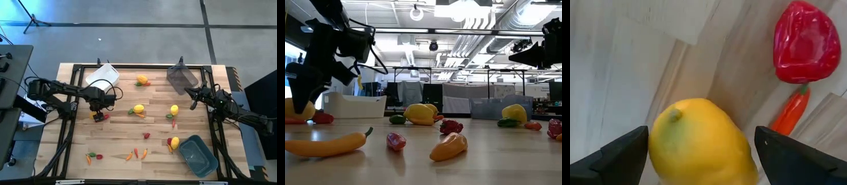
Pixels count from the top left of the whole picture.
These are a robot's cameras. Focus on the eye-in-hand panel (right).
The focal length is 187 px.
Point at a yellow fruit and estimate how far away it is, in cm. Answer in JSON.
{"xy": [701, 153], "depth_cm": 9.3}
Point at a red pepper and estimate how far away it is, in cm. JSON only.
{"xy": [805, 42], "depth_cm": 8.6}
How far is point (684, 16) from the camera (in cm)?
9.9
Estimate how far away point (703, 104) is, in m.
0.106
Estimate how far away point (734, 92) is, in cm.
12.1
